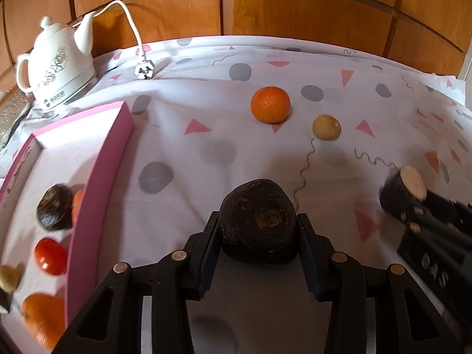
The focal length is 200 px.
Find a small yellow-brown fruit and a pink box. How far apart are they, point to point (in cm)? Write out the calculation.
Small yellow-brown fruit: pixel (327, 127), depth ≈ 18.3 cm
Pink box: pixel (95, 178), depth ≈ 10.9 cm
Offset across the image ≈ 18.6 cm
Depth offset = 18.3 - 10.9 = 7.4 cm
Straight-line distance = √(offset across the image² + depth offset²) = √(18.6² + 7.4²) = 20.0 cm
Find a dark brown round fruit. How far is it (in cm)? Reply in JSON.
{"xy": [260, 218], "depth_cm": 9.9}
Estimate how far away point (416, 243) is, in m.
0.07
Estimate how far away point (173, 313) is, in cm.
4.6
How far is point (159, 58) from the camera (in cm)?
32.8
